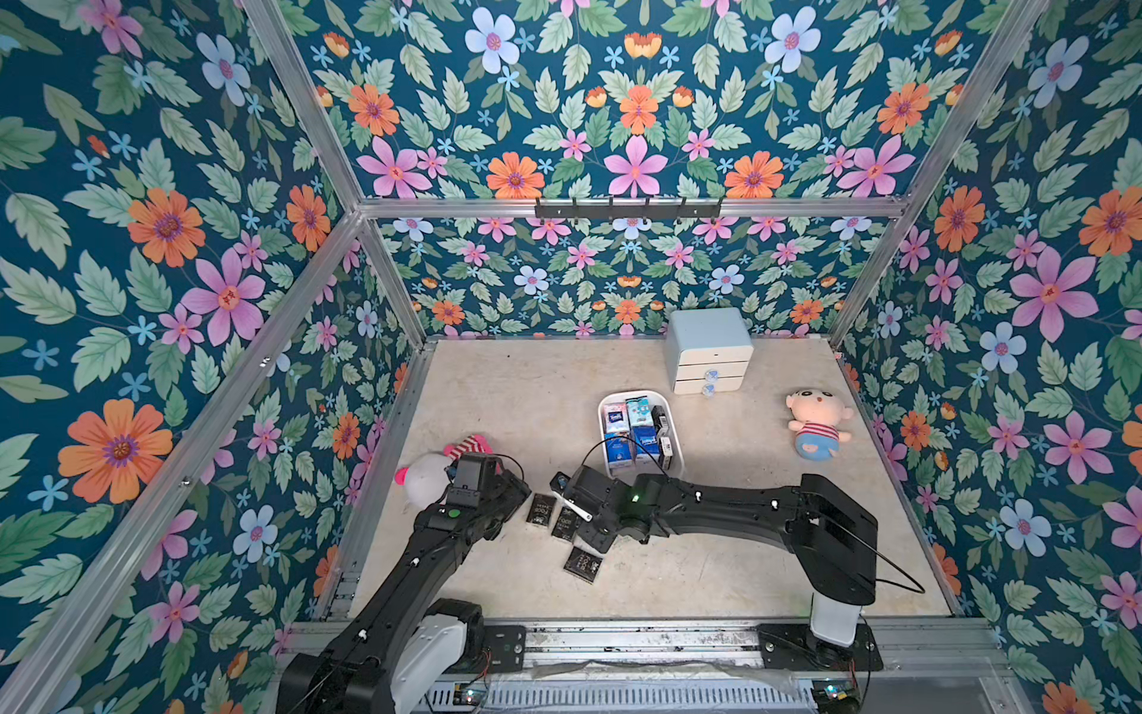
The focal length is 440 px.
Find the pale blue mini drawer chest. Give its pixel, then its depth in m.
(708, 353), 0.994 m
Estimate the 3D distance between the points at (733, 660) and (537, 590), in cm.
36.4
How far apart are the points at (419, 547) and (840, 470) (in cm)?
87.3
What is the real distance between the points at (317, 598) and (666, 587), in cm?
67.8
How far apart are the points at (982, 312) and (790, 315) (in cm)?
46.0
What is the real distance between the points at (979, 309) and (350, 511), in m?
1.33
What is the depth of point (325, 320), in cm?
88.3
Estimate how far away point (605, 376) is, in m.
1.15
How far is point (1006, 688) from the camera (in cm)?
72.8
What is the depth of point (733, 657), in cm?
75.4
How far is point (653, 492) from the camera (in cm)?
60.7
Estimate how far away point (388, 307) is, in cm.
112.7
